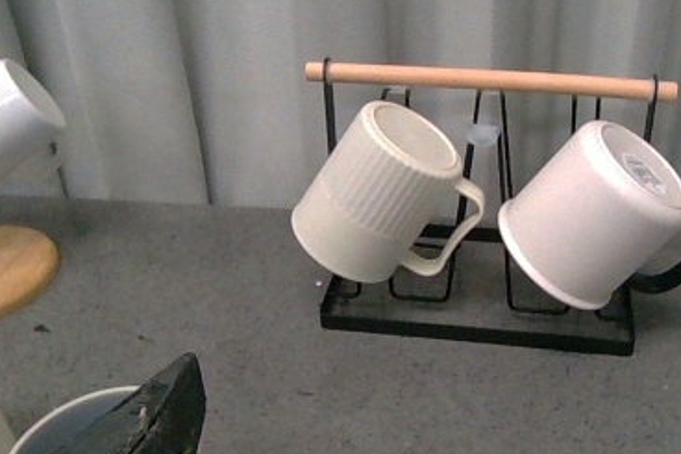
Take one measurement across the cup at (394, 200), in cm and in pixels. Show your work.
True size ~ 11.5 cm
Endpoints: (343, 277), (441, 133)
Size in the image = sqrt((441 - 343)**2 + (277 - 133)**2) = 174 px
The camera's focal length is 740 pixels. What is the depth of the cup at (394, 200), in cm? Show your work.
Distance from the camera = focal length * true size / size in the image = 740 * 11.5 / 174 = 48.9 cm
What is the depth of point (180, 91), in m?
0.642
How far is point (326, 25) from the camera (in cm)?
59.6
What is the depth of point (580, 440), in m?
0.450
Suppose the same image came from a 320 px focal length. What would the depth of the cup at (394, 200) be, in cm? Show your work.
Distance from the camera = focal length * true size / size in the image = 320 * 11.5 / 174 = 21.1 cm
